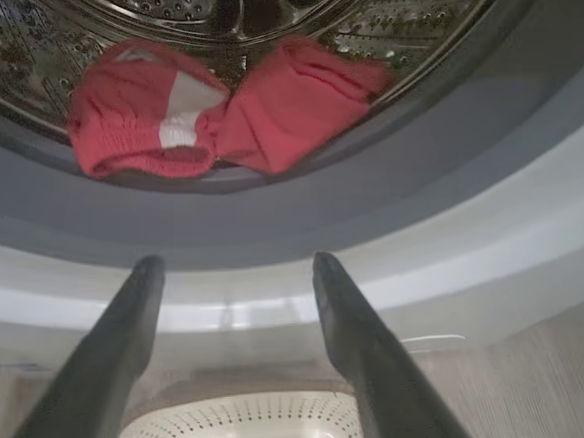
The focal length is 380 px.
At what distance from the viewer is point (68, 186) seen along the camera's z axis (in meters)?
0.24

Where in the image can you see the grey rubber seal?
(251, 223)

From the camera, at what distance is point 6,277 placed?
0.825ft

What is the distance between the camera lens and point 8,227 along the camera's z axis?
216mm

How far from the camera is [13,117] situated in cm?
24.3

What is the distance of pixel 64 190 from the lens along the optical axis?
242 millimetres

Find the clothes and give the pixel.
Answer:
[220, 112]

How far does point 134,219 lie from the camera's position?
0.796 feet

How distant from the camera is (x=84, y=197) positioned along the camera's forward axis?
9.58 inches
